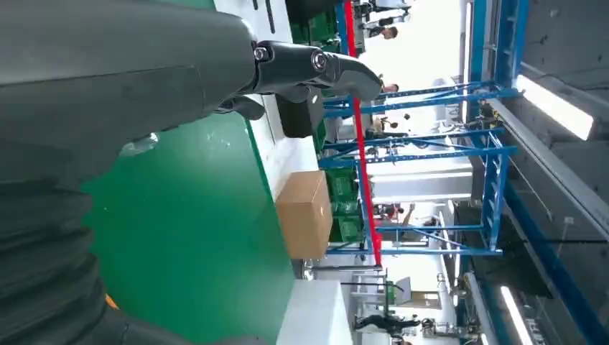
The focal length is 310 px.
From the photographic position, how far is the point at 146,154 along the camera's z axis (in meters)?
0.453

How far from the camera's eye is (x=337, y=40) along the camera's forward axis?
7.284 ft
